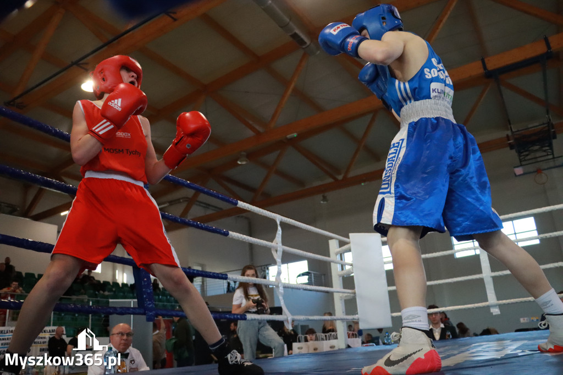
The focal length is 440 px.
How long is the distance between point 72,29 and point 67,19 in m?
0.20

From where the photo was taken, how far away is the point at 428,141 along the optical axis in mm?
1267

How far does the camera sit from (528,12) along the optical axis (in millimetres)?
5922

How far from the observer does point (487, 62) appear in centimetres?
655

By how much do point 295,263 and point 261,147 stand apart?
4.20m

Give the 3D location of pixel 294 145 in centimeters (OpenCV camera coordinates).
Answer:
(31, -99, 1033)

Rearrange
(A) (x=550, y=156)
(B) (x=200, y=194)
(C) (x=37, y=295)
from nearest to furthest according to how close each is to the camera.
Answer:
(C) (x=37, y=295) < (A) (x=550, y=156) < (B) (x=200, y=194)

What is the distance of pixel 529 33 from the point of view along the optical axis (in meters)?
7.72

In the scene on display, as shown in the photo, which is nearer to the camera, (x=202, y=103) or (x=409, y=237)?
(x=409, y=237)

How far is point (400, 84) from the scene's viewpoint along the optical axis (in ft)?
4.44

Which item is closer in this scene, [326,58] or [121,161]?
[121,161]

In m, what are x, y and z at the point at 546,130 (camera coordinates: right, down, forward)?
(4.61, -1.00, 7.59)

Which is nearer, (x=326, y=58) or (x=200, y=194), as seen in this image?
(x=326, y=58)

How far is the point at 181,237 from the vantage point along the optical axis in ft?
41.3

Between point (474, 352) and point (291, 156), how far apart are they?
10128 mm

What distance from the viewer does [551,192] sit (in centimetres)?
1001

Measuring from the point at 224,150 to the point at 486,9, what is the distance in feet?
17.1

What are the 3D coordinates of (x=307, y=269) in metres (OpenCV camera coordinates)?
(0.77, 2.40, 12.84)

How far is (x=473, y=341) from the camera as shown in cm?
260

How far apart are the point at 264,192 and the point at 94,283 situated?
19.2 ft

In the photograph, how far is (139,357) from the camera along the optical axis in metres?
2.96

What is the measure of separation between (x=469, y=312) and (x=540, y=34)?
6.23m

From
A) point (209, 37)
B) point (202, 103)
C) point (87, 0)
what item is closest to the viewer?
point (87, 0)
